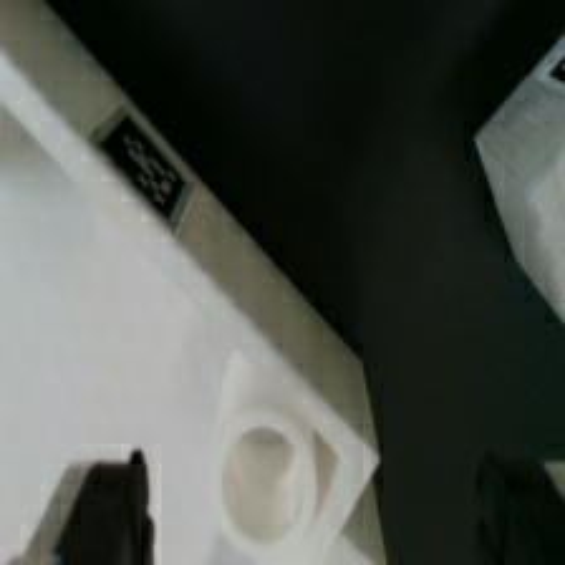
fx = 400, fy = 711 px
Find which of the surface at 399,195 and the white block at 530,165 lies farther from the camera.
surface at 399,195

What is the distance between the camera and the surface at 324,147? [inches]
5.0

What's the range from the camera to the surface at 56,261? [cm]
13.3

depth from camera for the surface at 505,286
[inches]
5.4

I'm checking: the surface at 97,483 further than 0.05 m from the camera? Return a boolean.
true

